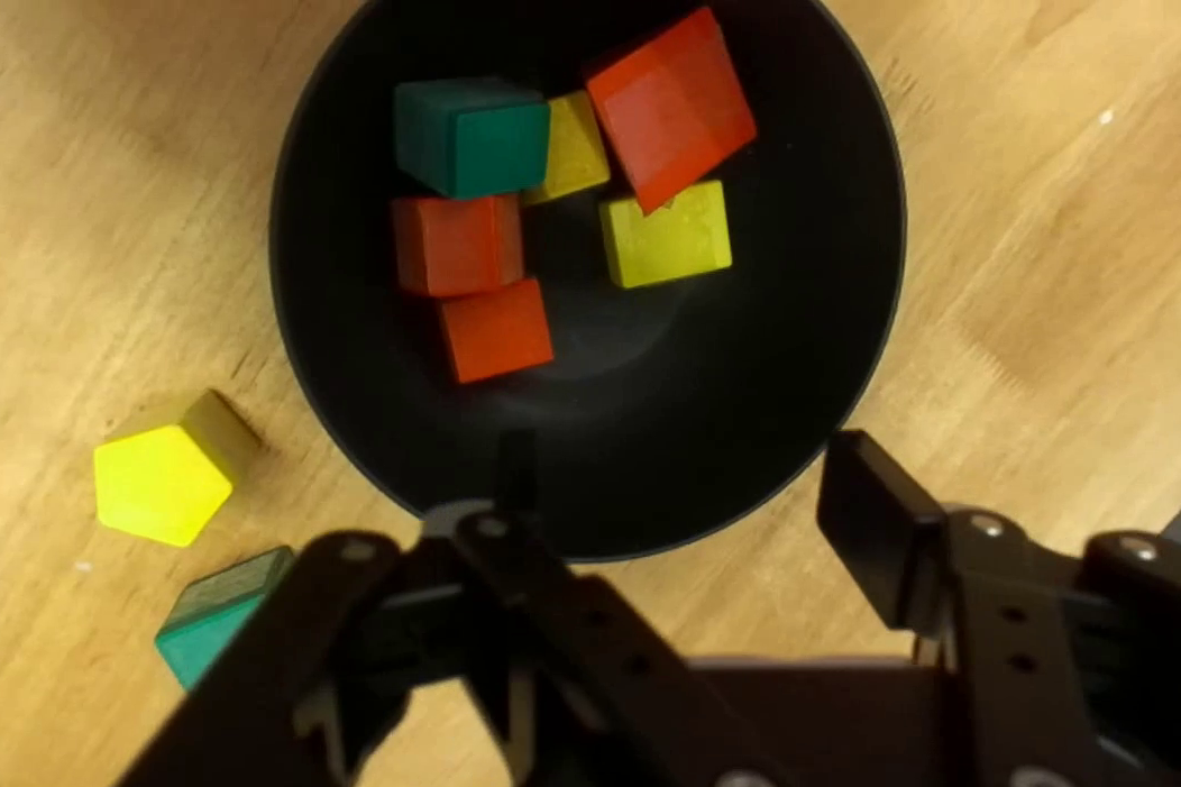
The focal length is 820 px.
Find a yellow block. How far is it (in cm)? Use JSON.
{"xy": [172, 461], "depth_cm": 24.3}
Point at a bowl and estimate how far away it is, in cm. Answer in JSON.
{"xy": [692, 396], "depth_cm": 27.4}
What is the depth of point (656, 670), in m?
0.085
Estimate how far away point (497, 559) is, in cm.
11.4
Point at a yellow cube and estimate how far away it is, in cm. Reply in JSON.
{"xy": [576, 170], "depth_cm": 24.6}
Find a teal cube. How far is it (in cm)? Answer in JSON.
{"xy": [472, 121], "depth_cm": 21.7}
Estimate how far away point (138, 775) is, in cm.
7.8
